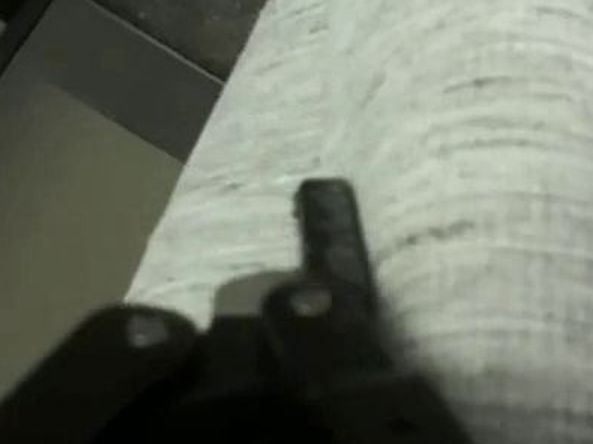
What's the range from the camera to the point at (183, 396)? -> 0.12 m, roughly.
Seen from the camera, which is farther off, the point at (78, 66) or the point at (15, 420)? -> The point at (78, 66) is the more distant one.
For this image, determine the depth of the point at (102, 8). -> That's 2.15 m.
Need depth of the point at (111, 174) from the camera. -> The depth is 2.06 m.
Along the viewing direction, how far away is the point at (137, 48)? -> Around 2.17 m.
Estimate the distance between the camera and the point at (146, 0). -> It's 2.08 m away.
